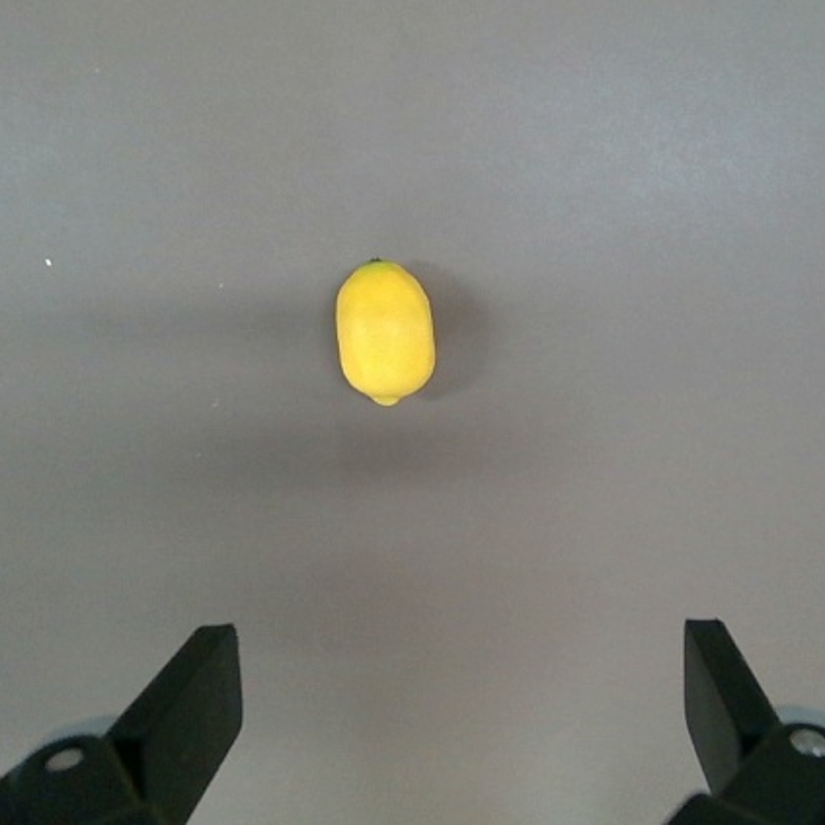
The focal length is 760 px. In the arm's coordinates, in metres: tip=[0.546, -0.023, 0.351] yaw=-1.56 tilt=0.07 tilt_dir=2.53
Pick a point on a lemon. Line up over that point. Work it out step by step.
Lemon: at (387, 352)
Where the gripper would land: (511, 359)
Offset right in the picture ≈ -0.073 m
Offset up in the picture ≈ 0.015 m
Picture right, in the arm's axes = (cos(yaw), sin(yaw)) = (cos(-1.56), sin(-1.56)) = (0.011, -1.000)
Picture up, in the arm's axes = (-sin(yaw), cos(yaw)) = (1.000, 0.011)
Move = offset right × picture right + offset up × picture up = -0.073 × (0.011, -1.000) + 0.015 × (1.000, 0.011) = (0.014, 0.073) m
Target = tip + move = (0.546, -0.023) + (0.014, 0.073) = (0.560, 0.050) m
Distance to move = √(0.014² + 0.073²) = 0.074 m
Lined up before the move (within 0.02 m)? 0.074 ≥ 0.02, so no
